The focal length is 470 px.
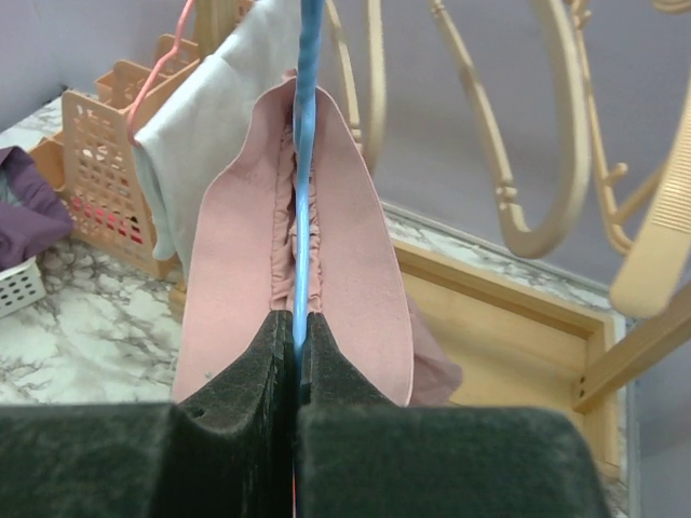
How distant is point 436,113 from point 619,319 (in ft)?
1.416

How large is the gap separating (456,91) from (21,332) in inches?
26.23

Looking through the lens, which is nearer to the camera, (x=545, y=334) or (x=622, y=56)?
(x=622, y=56)

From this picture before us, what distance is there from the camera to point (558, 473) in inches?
1.22

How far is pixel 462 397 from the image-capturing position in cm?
61.3

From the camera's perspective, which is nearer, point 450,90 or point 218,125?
point 218,125

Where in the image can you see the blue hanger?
(302, 162)

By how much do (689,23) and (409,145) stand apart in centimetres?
35.9

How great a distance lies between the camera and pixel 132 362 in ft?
1.886

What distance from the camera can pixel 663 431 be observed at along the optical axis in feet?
2.022

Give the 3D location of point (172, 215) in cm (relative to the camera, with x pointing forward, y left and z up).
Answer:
(37.8, 14.3, 3.6)

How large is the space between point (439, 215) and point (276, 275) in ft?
2.096

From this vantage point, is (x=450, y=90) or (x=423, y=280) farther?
(x=423, y=280)

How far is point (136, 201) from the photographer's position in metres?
0.551

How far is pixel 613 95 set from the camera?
1.977ft

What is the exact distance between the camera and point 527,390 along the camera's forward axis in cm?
63.6

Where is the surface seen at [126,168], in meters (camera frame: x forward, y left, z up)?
(0.514, 0.247, 0.102)

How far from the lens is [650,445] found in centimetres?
62.5
